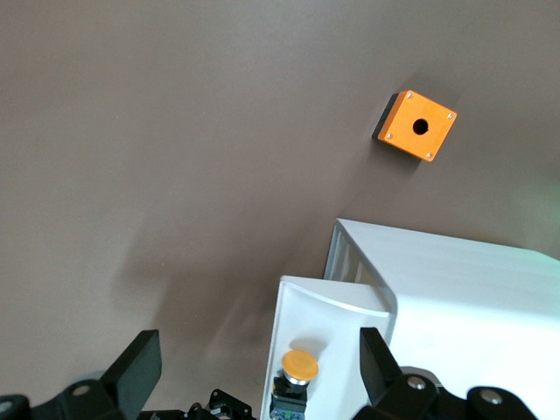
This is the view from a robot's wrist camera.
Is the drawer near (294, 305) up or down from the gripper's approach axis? Down
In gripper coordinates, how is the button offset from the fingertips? Right by 2.7 cm / down by 10.7 cm / forward by 14.5 cm
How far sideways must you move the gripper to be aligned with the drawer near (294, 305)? Right by 2.4 cm
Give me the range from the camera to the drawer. 32.5 cm
